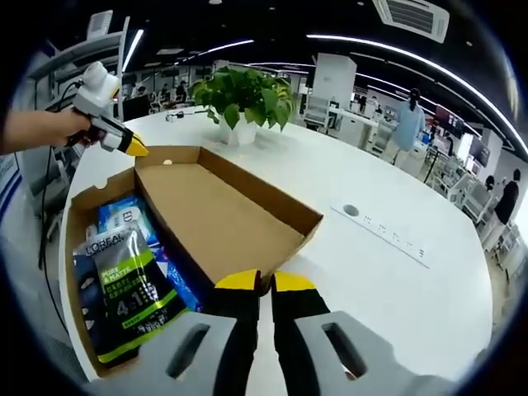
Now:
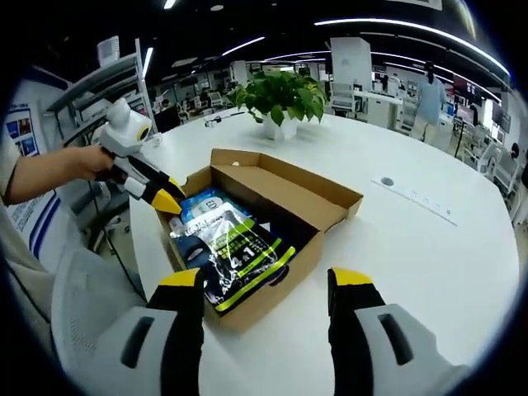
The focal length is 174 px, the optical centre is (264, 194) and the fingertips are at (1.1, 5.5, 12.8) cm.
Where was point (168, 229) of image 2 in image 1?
[81, 240]
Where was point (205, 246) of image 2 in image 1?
[97, 276]
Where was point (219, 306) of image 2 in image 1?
[101, 357]
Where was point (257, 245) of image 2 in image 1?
[147, 292]
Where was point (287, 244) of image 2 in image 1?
[182, 302]
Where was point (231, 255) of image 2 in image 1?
[118, 297]
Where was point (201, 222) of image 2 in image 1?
[103, 241]
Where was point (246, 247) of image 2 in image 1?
[135, 292]
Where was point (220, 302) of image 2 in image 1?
[102, 352]
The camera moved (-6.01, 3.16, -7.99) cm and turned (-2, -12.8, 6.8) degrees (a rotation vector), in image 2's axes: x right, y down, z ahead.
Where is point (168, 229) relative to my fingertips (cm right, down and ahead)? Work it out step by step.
Match in image 1: (81, 240)
Lens distortion: too large to triangulate
Depth ≈ 28.6 cm
Right of the camera ≈ -18.0 cm
Down from the camera ≈ 6.6 cm
From the fingertips = (right, down, depth) - fingertips = (-18.0, 6.6, 28.6) - (1.1, 5.5, 12.8) = (-19.1, 1.1, 15.8) cm
Would the fingertips close on that exact spot? no
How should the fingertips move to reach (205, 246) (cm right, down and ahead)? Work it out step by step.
Match in image 1: (97, 276)
Lens distortion: too large to triangulate
Depth ≈ 22.3 cm
Right of the camera ≈ -8.2 cm
Down from the camera ≈ 7.1 cm
From the fingertips = (right, down, depth) - fingertips = (-8.2, 7.1, 22.3) - (1.1, 5.5, 12.8) = (-9.3, 1.6, 9.5) cm
Would the fingertips close on that exact spot? no
